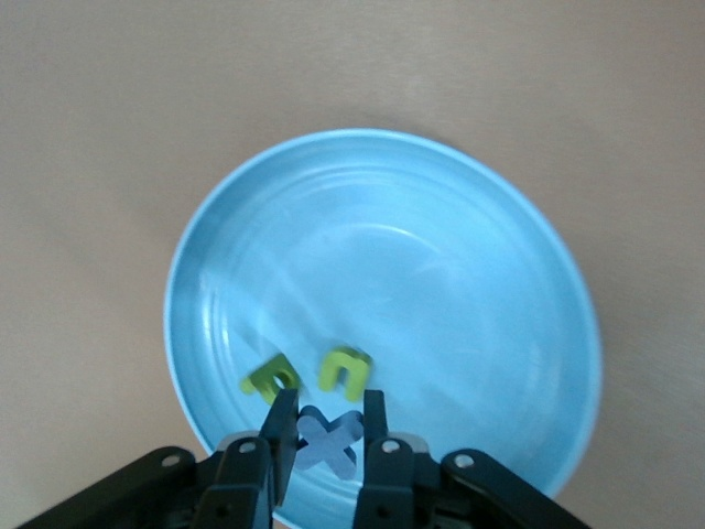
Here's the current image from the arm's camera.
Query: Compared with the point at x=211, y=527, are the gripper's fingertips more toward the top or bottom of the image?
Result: top
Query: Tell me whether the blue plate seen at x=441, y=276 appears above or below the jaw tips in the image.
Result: above
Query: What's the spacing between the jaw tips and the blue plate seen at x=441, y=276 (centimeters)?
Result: 8.2
